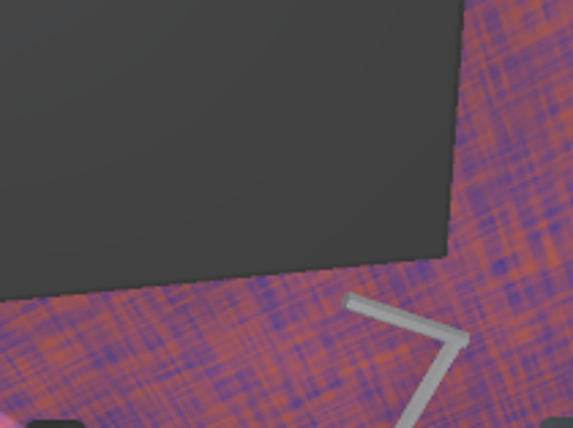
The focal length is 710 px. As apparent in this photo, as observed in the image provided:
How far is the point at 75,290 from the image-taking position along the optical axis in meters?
0.064

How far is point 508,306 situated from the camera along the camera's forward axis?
0.131 meters

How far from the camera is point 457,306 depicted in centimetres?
12.9

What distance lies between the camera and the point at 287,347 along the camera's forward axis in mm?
126

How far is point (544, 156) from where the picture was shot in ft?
0.404

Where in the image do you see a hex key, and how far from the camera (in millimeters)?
(405, 421), 132 millimeters
